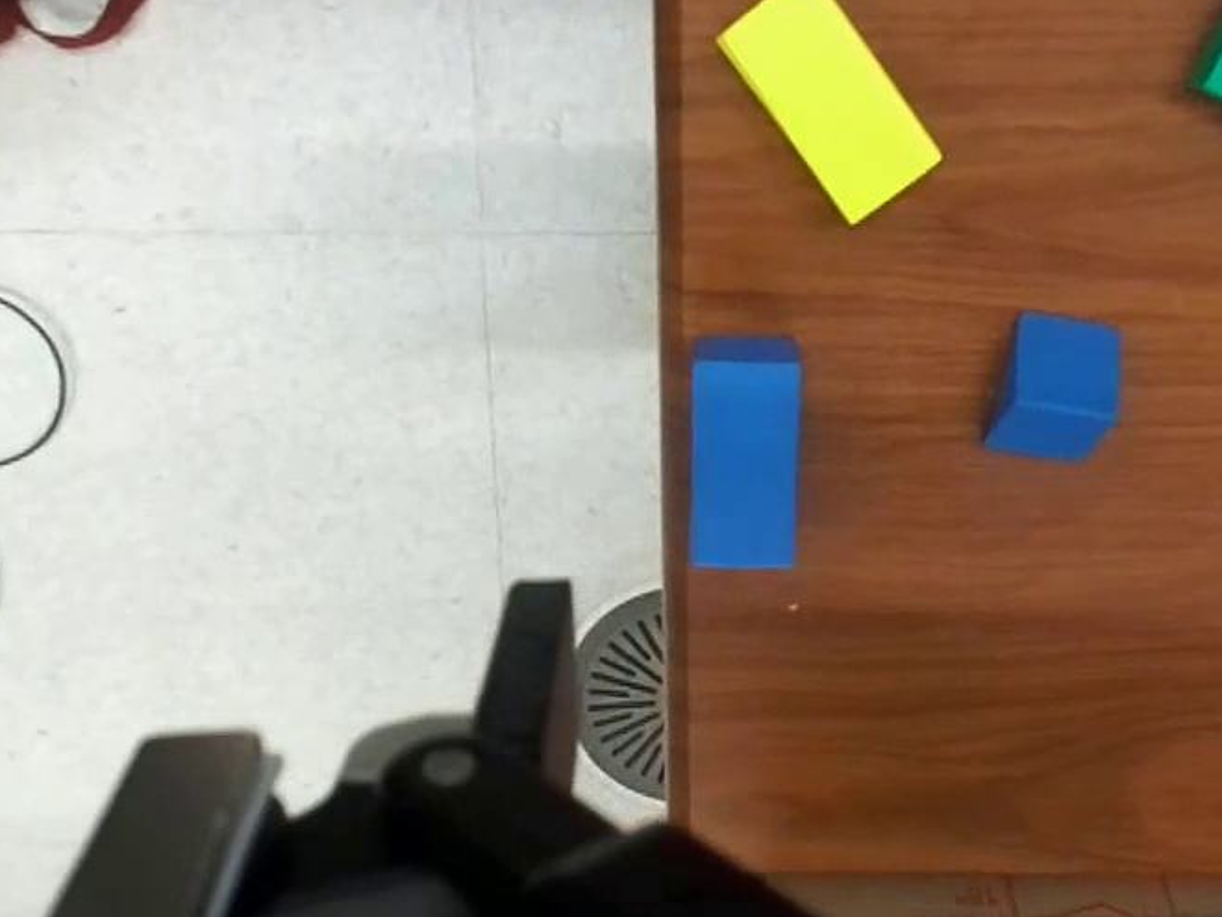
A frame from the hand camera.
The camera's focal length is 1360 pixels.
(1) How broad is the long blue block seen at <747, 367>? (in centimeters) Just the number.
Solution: 2.7
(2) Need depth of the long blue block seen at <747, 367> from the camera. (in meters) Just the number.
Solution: 0.349
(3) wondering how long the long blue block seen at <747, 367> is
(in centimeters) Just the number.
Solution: 6.2
